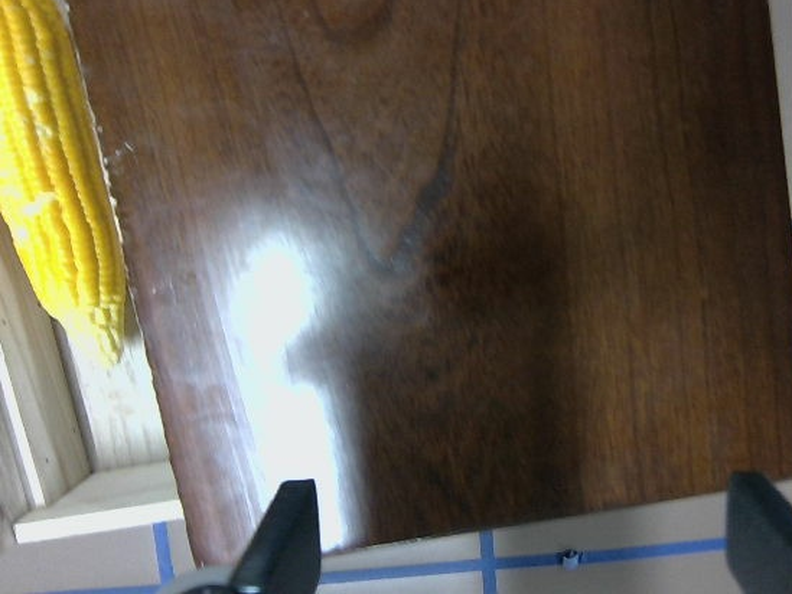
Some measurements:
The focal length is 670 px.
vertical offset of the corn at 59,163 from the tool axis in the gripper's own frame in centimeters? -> up by 8.0 cm
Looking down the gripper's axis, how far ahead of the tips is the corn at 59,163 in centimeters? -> 14.9 cm
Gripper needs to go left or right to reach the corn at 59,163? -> left
